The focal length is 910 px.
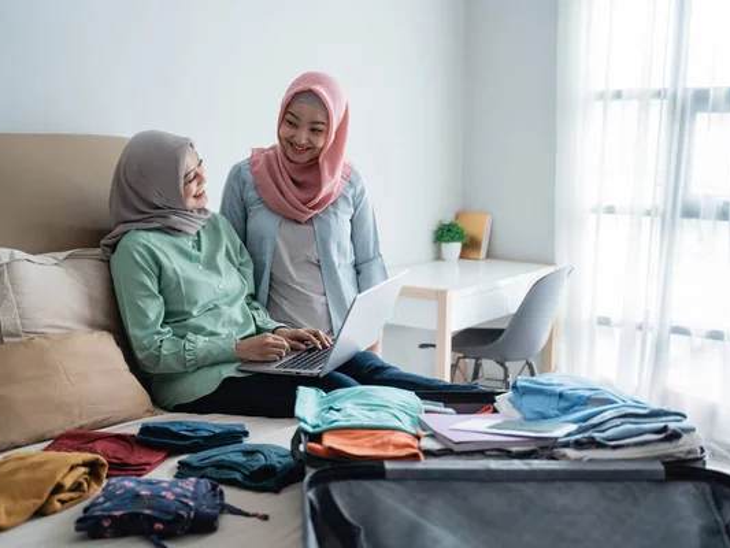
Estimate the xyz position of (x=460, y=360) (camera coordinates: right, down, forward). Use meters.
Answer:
(0.43, 0.39, 4.08)

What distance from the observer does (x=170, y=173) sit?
7.42 feet

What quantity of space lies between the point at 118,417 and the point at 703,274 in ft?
7.78

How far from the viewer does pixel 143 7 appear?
260 cm

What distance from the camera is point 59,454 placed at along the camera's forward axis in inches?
65.3

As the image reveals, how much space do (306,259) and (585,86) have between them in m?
1.64

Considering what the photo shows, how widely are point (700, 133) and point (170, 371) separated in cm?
228

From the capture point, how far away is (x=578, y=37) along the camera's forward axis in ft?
12.2

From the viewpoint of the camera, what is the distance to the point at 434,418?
175 centimetres

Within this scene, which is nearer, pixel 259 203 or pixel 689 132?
pixel 259 203

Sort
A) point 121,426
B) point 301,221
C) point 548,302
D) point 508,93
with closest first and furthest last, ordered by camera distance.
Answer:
point 121,426
point 301,221
point 548,302
point 508,93

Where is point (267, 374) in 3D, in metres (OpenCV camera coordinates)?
(-0.24, 0.25, 2.25)

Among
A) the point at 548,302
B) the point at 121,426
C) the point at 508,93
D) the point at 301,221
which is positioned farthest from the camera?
the point at 508,93

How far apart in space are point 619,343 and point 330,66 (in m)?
1.60

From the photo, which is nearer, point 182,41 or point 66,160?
point 66,160

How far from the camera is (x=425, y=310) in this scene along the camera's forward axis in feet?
11.0

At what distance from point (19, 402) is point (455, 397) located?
0.92 metres

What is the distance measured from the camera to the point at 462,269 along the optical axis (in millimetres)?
3790

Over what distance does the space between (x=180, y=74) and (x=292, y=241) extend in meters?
0.62

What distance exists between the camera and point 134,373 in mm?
2302

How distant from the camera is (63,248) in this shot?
2258mm

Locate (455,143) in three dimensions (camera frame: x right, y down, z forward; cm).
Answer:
(41, -59, 412)
